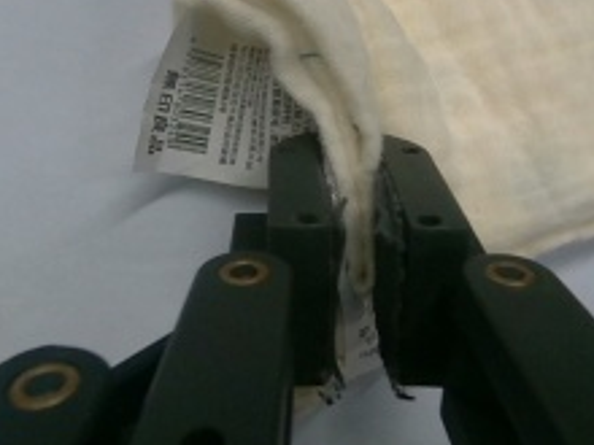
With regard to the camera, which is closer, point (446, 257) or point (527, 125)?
point (446, 257)

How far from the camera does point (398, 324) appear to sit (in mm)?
87

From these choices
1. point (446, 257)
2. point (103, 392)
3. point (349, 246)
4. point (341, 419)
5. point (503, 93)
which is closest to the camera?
point (103, 392)

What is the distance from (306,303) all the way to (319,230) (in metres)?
0.011

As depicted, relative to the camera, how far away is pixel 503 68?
155 mm

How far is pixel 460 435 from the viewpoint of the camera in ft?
0.267

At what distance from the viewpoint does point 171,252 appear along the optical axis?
142mm

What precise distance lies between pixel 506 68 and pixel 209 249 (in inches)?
3.62

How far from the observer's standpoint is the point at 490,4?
162mm

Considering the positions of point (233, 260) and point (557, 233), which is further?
point (557, 233)

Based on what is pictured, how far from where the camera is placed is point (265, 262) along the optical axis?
0.080 meters

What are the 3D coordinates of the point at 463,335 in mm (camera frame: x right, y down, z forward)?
(23, 16, 81)

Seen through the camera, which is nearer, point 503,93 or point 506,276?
point 506,276

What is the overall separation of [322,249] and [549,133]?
3.60 inches

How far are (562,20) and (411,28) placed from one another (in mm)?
47

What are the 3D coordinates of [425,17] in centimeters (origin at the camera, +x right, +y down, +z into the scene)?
(3.5, -5.6, 15.8)

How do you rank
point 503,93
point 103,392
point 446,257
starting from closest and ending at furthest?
1. point 103,392
2. point 446,257
3. point 503,93

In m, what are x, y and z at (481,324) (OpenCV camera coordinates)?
(0.022, 0.012, 0.071)

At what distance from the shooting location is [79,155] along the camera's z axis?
146mm

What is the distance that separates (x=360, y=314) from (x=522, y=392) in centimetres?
4.8

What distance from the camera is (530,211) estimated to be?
0.438 ft

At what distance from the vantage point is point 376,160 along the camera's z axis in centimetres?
10.9

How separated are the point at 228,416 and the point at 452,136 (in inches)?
4.12
